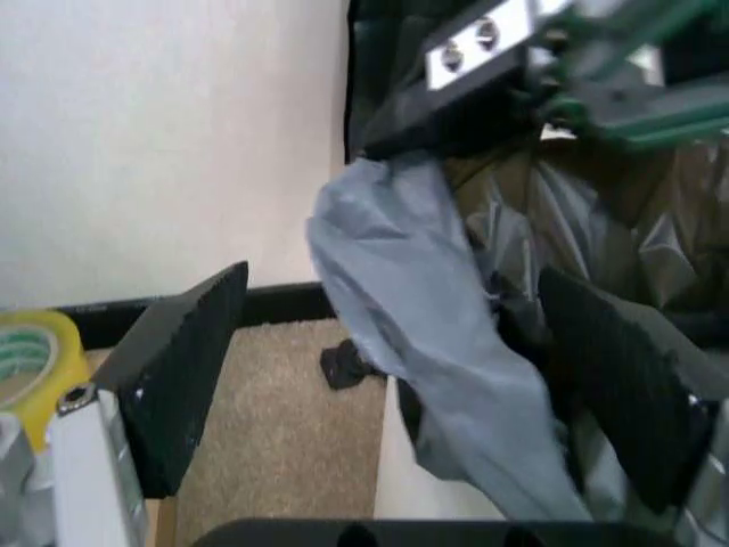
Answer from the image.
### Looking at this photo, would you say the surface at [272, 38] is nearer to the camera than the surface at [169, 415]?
No

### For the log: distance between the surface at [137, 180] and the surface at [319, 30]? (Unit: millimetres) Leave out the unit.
241

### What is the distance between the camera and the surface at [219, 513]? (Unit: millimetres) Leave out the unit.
369

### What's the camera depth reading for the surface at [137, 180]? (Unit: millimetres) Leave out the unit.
414

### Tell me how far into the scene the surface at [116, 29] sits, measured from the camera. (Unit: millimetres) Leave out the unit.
352

